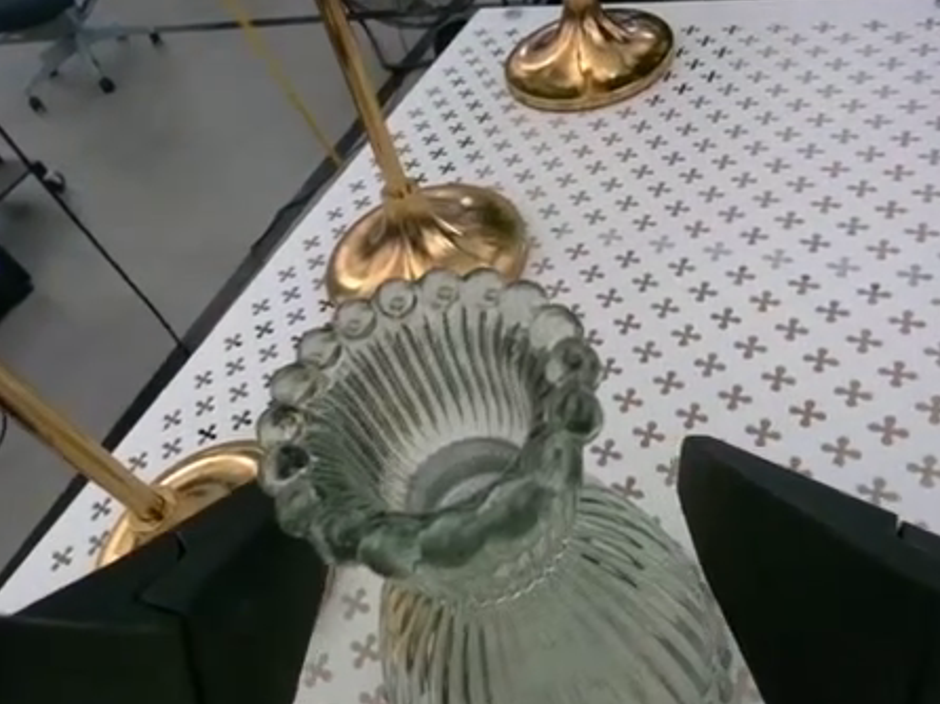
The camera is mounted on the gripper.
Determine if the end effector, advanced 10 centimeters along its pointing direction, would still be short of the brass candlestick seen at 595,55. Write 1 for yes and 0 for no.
1
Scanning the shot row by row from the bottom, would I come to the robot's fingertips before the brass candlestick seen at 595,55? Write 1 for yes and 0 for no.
1
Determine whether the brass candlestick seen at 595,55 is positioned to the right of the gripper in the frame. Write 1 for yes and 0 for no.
1
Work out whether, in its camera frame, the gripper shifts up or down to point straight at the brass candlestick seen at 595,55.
up
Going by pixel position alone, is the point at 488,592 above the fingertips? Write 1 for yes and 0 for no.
0
